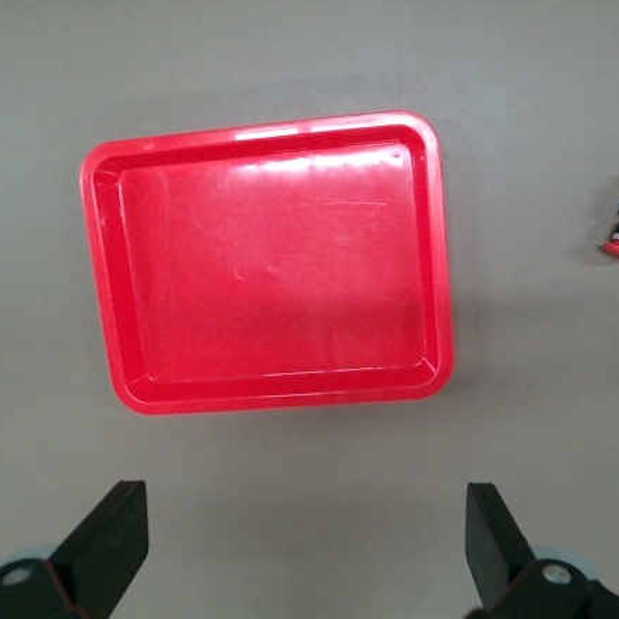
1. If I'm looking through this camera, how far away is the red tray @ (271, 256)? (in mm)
523 mm
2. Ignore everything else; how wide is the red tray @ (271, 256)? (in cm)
33.0 cm
